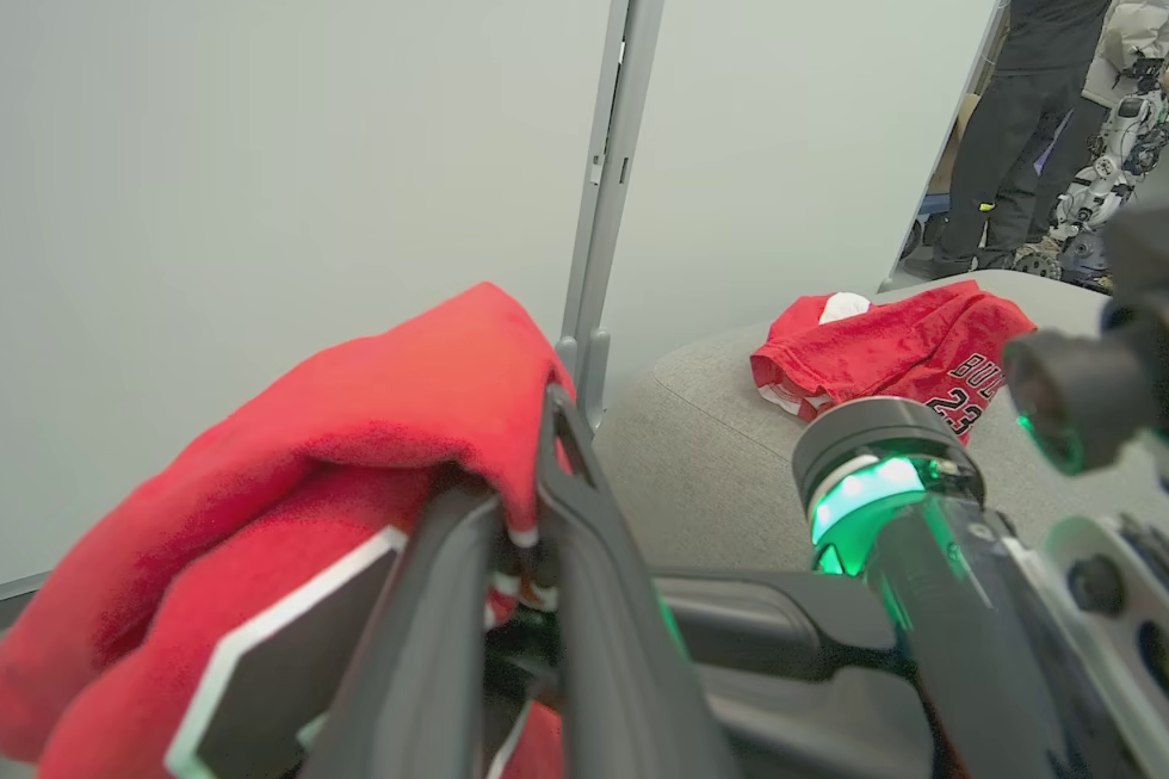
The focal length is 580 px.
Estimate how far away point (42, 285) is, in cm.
47.8
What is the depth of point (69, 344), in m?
0.510
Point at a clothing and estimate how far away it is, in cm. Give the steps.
Location: (1030, 98)
Edges: (959, 153), (1037, 182)
Size in pixels = sqrt((1037 - 959)^2 + (182 - 153)^2) = 83 px
True size ≈ 31.2 cm
Depth = focal length * true size / size in pixels = 580 * 31.2 / 83 = 218.0 cm
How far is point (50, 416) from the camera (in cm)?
52.5
